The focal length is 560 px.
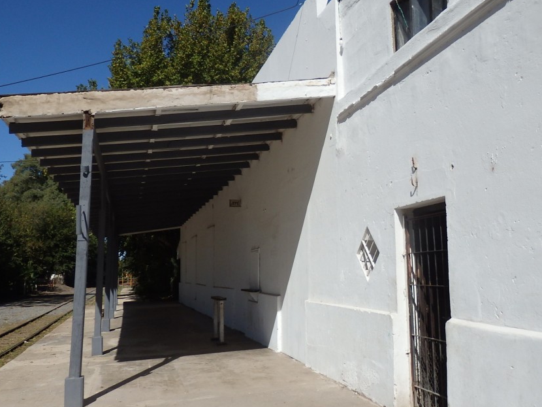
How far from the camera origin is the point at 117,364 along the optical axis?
31.5 feet

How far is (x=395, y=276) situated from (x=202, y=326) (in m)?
10.1

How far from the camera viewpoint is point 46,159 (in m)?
9.30

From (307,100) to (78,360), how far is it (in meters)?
4.63

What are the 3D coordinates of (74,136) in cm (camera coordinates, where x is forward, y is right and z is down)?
(813, -278, -95)

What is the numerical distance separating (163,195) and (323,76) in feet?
26.7

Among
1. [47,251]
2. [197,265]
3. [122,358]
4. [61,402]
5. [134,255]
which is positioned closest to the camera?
[61,402]

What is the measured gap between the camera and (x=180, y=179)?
1323 cm

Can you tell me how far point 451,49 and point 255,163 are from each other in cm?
721

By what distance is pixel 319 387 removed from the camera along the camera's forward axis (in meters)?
7.18

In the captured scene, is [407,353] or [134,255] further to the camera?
[134,255]

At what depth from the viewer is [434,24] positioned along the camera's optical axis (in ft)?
17.2

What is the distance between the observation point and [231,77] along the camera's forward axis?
2671 cm

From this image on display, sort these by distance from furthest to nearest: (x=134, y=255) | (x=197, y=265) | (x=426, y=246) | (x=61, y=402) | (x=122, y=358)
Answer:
1. (x=134, y=255)
2. (x=197, y=265)
3. (x=122, y=358)
4. (x=61, y=402)
5. (x=426, y=246)

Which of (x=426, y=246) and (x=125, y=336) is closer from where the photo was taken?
(x=426, y=246)

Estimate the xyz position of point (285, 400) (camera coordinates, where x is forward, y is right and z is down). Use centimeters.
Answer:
(666, 18, 232)

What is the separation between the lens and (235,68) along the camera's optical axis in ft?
88.8

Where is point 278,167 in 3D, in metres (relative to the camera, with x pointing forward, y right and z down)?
(10.31, 0.14, -0.66)

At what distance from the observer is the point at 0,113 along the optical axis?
6.53 m

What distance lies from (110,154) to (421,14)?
5.80 meters

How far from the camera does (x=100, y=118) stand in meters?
7.67

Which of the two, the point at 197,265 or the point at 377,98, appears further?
the point at 197,265

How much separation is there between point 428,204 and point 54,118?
15.3 ft
